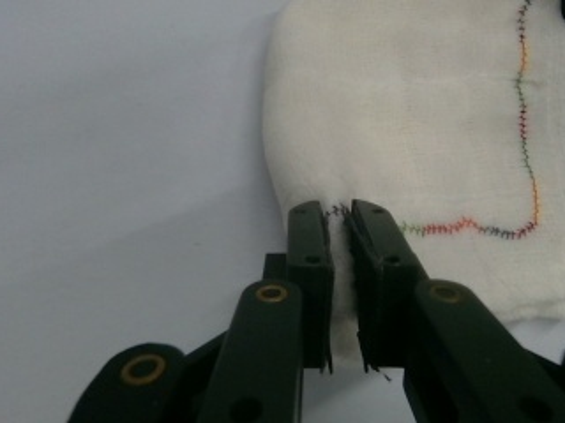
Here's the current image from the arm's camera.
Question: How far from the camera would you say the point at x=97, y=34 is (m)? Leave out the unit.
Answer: 0.152

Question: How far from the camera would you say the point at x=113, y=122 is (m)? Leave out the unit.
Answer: 0.138

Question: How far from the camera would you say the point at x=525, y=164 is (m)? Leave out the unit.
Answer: 0.153

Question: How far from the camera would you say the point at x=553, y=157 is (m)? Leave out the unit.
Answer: 0.157

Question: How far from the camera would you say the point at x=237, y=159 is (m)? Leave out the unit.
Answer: 0.142

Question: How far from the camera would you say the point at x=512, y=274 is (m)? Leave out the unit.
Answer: 0.131

